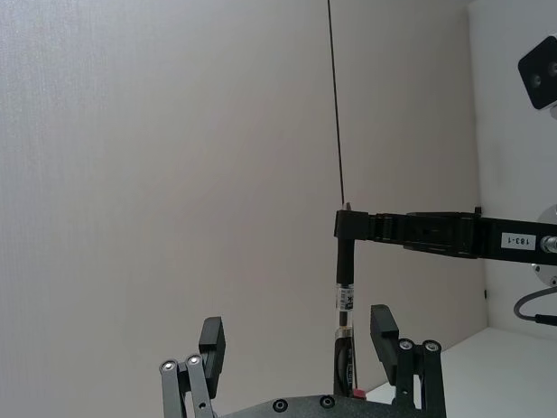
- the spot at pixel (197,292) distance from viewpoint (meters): 0.391
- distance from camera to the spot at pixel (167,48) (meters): 0.375
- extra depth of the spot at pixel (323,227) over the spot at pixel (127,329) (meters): 0.152
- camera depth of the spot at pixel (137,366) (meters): 0.353
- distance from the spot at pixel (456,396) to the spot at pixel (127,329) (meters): 0.475
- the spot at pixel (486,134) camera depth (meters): 0.725
